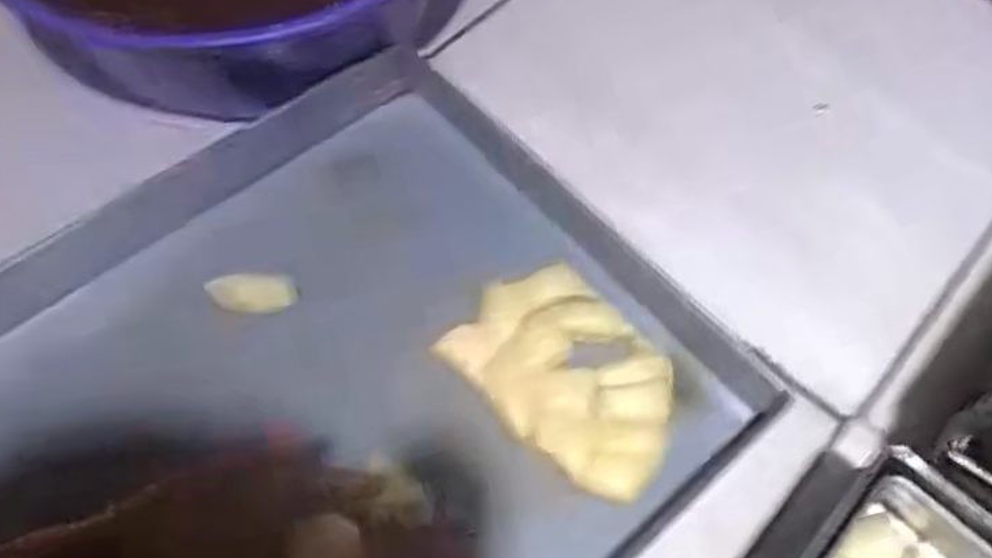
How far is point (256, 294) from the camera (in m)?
0.651
